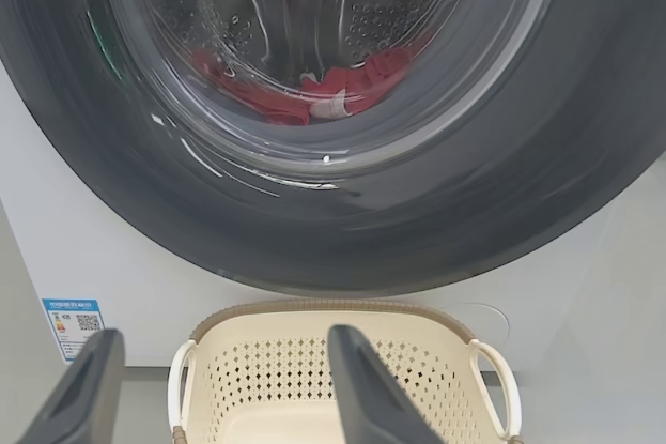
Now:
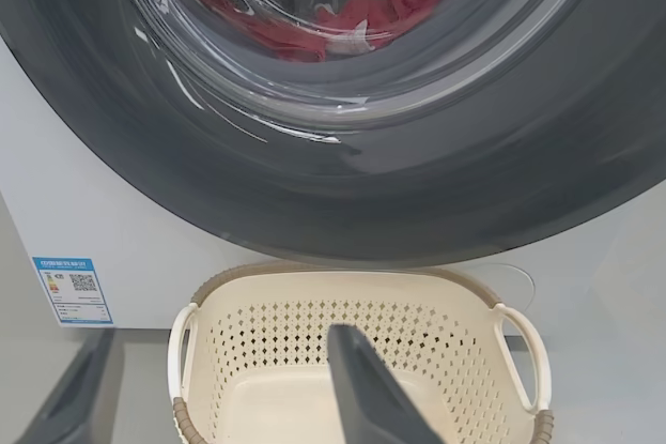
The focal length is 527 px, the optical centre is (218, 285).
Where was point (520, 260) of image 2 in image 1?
[494, 299]
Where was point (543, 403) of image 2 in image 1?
[514, 430]
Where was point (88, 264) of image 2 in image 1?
[93, 305]
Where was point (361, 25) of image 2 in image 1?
[341, 92]
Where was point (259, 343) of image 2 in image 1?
[253, 380]
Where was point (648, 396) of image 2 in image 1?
[624, 428]
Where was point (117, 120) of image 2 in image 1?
[124, 173]
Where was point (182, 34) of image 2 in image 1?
[182, 100]
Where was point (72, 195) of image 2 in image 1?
[80, 240]
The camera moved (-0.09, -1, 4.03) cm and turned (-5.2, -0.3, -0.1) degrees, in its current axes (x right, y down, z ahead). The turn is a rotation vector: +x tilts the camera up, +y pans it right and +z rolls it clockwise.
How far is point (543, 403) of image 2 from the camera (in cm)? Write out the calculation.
In image 1: (514, 430)
Lens distortion: small
Corrected for the turn = (514, 430) rotated by (5.2, 0.3, 0.1) degrees = (511, 381)
Parallax in x = 511 - 543 = -32 px
Pixels from centre = 511 - 218 = 293 px
Depth = (focal length * move right - pixels from centre * move ahead) / parallax = (527 * (-0.09) - 293 * 4.03) / (-32) = (-47.43 - 1180.79) / (-32) = -1228.22 / (-32) = 38.4 cm
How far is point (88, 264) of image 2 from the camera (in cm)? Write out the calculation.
In image 1: (93, 305)
Lens distortion: small
Corrected for the turn = (93, 305) rotated by (5.2, 0.3, 0.1) degrees = (96, 257)
Parallax in x = 96 - 88 = 8 px, too small to triangulate
Depth by eye ≈ 57.1 cm
